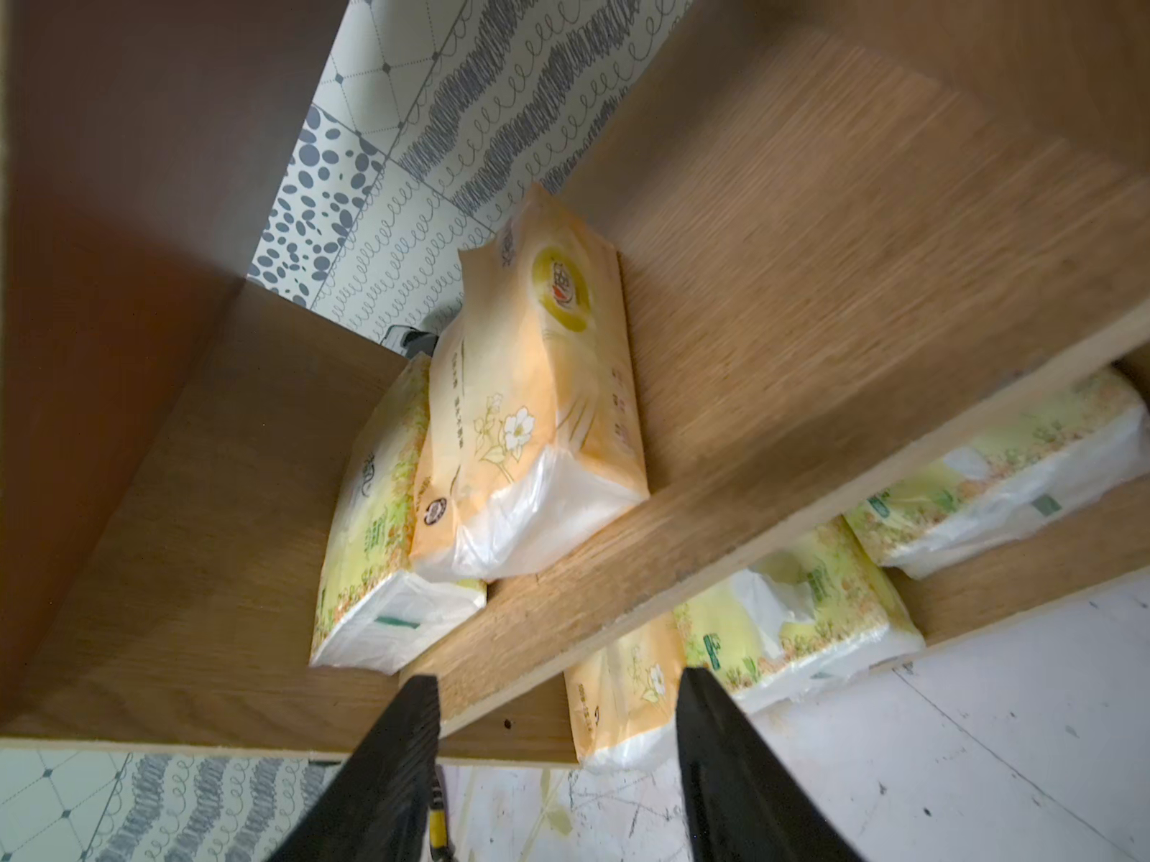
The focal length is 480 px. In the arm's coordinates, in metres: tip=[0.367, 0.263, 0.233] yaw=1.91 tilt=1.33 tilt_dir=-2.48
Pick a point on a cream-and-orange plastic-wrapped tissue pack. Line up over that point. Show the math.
Cream-and-orange plastic-wrapped tissue pack: at (537, 459)
Going straight down, the gripper lands at: (969, 788)
Gap right in the picture ≈ -0.006 m
Gap up in the picture ≈ 0.056 m
Picture right, in the arm's axes = (cos(yaw), sin(yaw)) = (cos(1.91), sin(1.91)) = (-0.333, 0.943)
Picture up, in the arm's axes = (-sin(yaw), cos(yaw)) = (-0.943, -0.333)
Move = gap right × picture right + gap up × picture up = -0.006 × (-0.333, 0.943) + 0.056 × (-0.943, -0.333) = (-0.051, -0.024) m
Goal = tip + move = (0.367, 0.263) + (-0.051, -0.024) = (0.316, 0.239) m
Distance to move = √((-0.051)² + (-0.024)²) = 0.056 m
Lined up already (within 0.02 m)? 0.056 ≥ 0.02, so no
